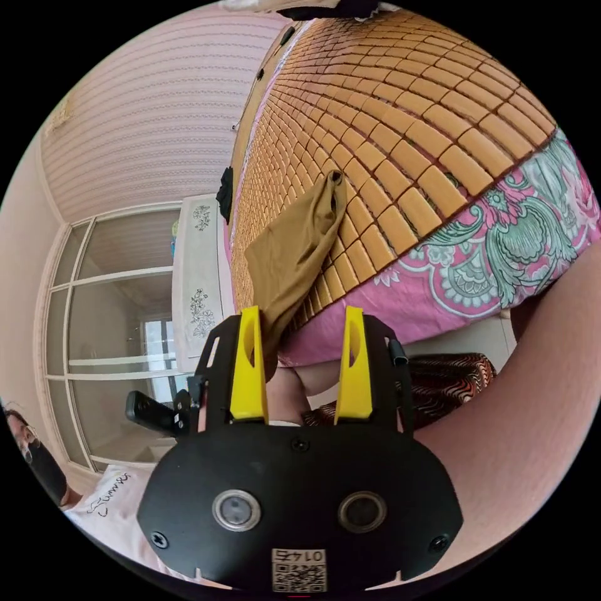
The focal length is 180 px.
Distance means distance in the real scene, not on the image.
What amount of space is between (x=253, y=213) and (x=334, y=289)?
53.5 cm

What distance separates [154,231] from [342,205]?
238.3 centimetres

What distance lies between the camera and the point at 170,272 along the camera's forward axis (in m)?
1.395

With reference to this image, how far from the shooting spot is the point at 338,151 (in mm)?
160

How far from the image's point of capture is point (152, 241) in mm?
1535

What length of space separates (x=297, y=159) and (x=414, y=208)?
0.824ft

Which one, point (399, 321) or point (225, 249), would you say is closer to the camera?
point (399, 321)

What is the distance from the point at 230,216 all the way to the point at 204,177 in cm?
75.6

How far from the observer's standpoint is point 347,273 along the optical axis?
0.602ft

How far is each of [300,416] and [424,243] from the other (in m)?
0.478

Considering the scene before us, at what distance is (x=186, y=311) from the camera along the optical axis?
127.4cm

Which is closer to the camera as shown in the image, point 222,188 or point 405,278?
point 405,278

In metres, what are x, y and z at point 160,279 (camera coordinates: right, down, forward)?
(-1.386, -0.276, 1.401)

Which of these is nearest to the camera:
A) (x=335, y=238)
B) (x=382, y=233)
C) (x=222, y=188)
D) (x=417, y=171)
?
(x=417, y=171)

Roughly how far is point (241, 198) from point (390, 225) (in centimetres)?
89.3

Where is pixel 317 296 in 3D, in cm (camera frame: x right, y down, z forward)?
(2.3, -1.5, 24.1)

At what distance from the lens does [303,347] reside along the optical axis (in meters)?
0.329

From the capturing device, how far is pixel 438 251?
0.100 metres

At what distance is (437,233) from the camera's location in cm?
9.6

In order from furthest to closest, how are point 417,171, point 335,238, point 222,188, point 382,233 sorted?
point 222,188
point 335,238
point 382,233
point 417,171

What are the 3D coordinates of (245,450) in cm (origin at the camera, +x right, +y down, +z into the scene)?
(-1.7, 4.3, 4.1)

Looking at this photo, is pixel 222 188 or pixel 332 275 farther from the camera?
pixel 222 188

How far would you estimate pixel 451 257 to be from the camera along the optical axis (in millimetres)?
94
